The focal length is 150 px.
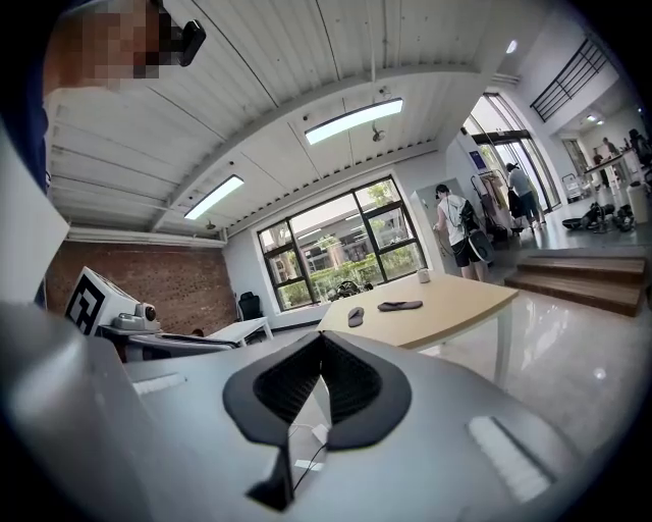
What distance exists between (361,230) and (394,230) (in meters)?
0.715

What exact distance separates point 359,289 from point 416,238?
1.578 m

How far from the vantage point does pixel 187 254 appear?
265.9 centimetres

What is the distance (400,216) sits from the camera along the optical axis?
2.978 m

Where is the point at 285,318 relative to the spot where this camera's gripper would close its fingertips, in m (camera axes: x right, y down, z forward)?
(-0.857, 1.386, 3.128)

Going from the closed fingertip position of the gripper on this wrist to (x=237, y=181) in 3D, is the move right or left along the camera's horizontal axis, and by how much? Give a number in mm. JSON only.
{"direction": "left", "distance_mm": 1093}

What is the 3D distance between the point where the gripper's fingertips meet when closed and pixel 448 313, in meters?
0.675

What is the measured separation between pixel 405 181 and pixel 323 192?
1.689 m

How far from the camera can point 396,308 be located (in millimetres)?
757

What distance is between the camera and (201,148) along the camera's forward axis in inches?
49.47

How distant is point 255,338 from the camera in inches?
117.60

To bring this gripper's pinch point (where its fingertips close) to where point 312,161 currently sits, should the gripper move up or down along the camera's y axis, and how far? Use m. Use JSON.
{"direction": "up", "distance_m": 1.622}

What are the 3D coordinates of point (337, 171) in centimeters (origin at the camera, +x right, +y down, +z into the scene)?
(27.7, -168.5, 286.5)

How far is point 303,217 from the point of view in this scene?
3.498 meters

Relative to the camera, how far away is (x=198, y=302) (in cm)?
257.6

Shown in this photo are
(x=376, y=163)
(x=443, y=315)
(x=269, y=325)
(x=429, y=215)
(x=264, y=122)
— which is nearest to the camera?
(x=443, y=315)

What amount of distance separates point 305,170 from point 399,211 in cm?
208.4

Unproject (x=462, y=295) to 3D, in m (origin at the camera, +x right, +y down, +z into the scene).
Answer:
(0.668, 0.196, 0.578)

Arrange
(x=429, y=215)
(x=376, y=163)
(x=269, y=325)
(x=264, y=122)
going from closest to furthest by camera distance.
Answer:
(x=264, y=122), (x=429, y=215), (x=376, y=163), (x=269, y=325)

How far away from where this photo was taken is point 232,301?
3498 millimetres

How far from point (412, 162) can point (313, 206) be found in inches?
92.21

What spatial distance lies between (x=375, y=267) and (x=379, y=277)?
23.4 centimetres

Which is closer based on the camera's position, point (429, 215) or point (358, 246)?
point (429, 215)

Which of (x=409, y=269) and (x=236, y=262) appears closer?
(x=409, y=269)

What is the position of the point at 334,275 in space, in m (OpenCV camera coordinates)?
(0.233, 0.463, 3.332)

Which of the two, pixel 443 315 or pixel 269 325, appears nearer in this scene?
pixel 443 315

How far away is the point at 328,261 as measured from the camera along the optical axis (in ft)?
11.052
